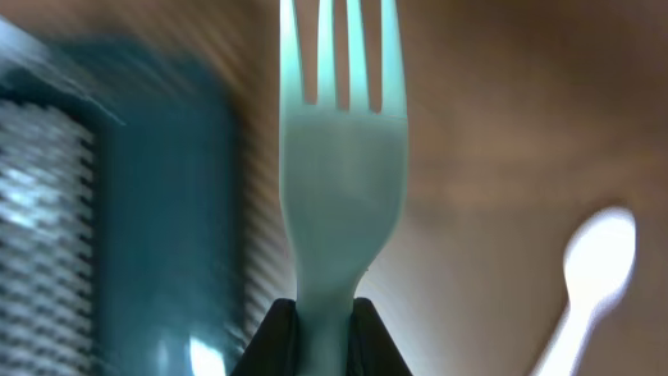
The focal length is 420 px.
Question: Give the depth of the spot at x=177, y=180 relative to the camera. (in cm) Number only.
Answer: 27.5

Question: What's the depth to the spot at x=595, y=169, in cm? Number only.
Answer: 25.1

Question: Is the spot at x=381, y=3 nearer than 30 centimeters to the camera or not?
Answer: Yep

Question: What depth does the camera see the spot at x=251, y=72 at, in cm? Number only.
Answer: 27.0

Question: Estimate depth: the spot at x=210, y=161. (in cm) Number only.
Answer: 27.4

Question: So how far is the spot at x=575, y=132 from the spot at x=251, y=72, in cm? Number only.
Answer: 20.4

